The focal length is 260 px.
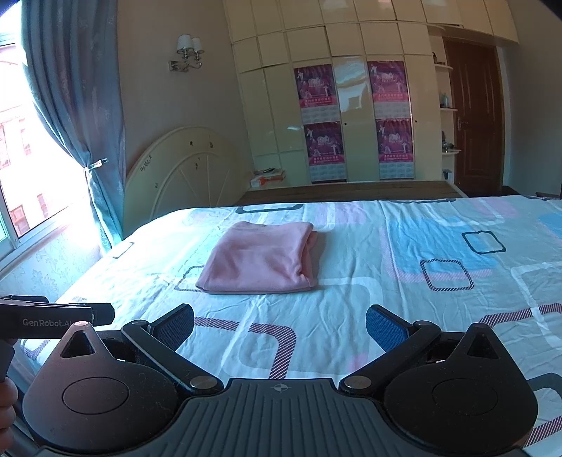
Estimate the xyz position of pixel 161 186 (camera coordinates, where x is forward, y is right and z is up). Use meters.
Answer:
(1.363, -0.683, 0.330)

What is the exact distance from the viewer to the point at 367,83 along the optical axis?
7.149 feet

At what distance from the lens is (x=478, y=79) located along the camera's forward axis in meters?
2.07

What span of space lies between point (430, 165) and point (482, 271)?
2506 millimetres

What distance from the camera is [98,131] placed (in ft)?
2.79

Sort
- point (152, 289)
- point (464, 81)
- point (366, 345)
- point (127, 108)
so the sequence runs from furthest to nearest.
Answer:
point (464, 81) > point (127, 108) > point (152, 289) > point (366, 345)

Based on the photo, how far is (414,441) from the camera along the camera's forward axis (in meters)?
0.04

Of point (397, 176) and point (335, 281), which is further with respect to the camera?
point (397, 176)

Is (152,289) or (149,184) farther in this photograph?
(149,184)

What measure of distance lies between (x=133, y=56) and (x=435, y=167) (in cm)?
290.8

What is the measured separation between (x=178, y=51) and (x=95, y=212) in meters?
1.25

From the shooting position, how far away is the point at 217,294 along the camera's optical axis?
1.781ft

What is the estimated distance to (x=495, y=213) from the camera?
62.8cm

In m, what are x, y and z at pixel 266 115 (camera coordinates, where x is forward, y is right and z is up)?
(2.580, -0.158, 1.383)

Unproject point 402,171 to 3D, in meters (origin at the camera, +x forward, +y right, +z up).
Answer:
(2.536, 1.306, 0.781)

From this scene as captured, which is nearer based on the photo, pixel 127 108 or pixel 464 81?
pixel 127 108

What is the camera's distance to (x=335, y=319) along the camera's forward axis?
0.43 m

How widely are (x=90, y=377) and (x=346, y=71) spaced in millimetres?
2843

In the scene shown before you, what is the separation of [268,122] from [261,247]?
2.39 metres

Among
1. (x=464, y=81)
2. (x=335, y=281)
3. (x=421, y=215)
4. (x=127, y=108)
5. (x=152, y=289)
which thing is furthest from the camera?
(x=464, y=81)

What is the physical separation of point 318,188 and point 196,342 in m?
2.05

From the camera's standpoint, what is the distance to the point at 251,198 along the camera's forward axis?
2344mm

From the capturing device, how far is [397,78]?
81.56 inches
